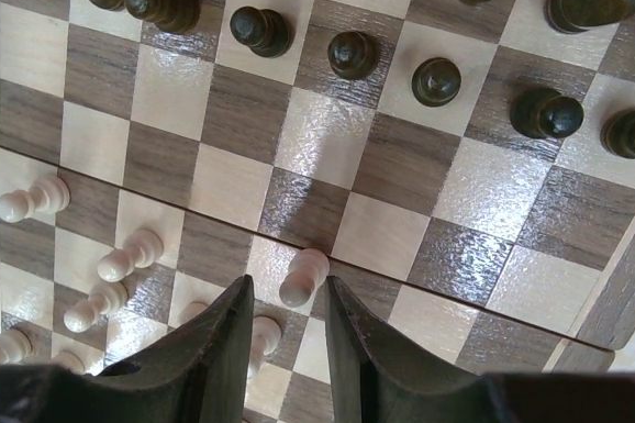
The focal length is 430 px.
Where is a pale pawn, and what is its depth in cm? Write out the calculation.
Pixel: (47, 197)
Opposite edges: (0, 217), (66, 186)
Size in pixels = √((66 - 0)² + (217 - 186)²) = 73 px
Physical size ≈ 2.8 cm
Distance = focal length · physical size / size in pixels = 430 · 2.8 / 73 = 16.5 cm
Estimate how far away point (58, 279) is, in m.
0.205
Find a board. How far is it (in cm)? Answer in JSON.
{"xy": [479, 235], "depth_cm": 15.4}
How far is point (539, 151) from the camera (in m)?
0.142
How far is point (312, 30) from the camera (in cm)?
14.6
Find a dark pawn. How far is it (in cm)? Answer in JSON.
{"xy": [543, 114], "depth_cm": 11.6}
